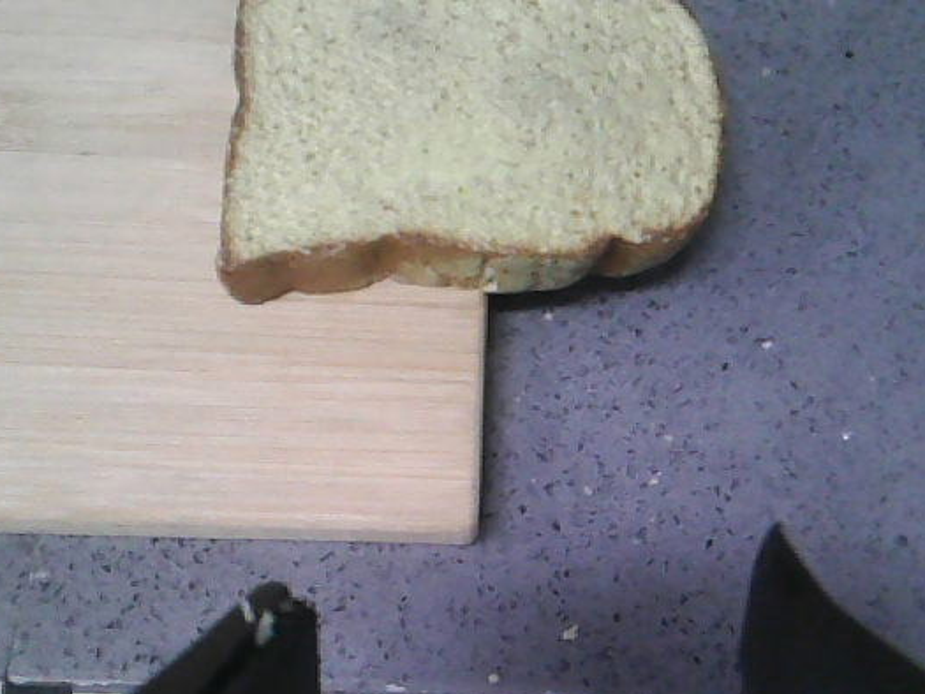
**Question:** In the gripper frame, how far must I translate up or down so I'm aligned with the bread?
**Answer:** In the gripper's frame, the bread sits relative to its pointing line, up or down, at 0.05 metres up.

